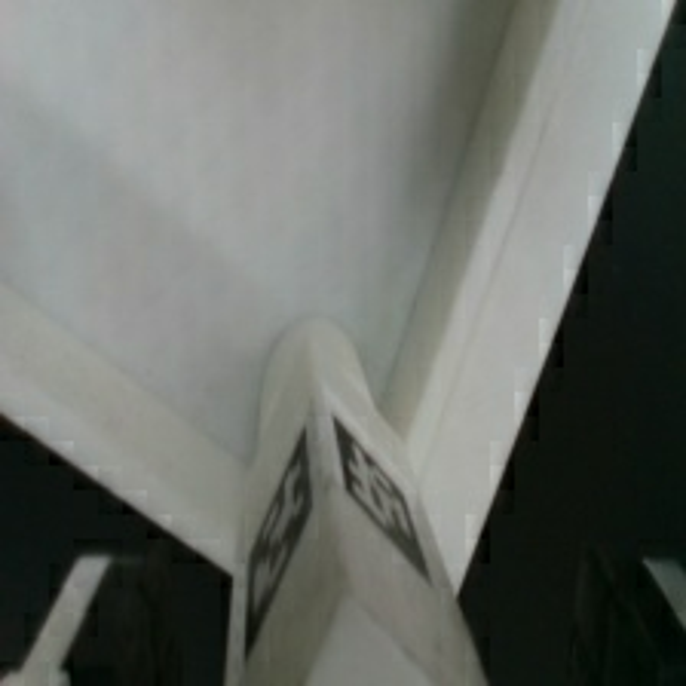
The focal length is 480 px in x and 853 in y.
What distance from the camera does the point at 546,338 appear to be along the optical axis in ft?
0.434

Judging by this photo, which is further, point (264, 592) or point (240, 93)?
point (240, 93)

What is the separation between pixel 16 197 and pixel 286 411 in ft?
0.272

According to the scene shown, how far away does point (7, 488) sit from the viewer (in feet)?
0.476

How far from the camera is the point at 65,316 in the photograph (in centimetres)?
13.9

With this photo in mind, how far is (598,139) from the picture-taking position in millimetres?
125

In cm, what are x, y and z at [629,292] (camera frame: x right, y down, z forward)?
(9.4, -0.8, 16.2)

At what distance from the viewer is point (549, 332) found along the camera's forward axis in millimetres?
132

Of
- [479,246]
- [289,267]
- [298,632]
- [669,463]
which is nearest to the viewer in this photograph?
[298,632]

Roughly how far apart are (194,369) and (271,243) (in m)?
0.032

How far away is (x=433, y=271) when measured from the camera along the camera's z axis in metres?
0.145

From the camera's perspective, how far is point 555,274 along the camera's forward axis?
5.10 inches

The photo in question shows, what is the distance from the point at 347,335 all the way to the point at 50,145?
0.288ft

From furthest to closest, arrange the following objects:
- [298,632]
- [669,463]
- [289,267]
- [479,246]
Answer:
[669,463] → [289,267] → [479,246] → [298,632]

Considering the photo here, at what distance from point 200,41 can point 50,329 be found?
0.201ft

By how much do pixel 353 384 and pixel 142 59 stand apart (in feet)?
0.247

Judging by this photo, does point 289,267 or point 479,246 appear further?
point 289,267

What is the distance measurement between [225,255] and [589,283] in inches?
4.61

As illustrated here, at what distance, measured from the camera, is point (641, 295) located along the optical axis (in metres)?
0.163

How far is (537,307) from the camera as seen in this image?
0.130 meters

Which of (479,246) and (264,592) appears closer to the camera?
(264,592)

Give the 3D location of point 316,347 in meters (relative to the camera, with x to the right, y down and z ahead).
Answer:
(-0.008, 0.001, 0.125)

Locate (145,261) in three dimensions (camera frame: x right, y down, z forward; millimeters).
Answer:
(-58, -12, 139)
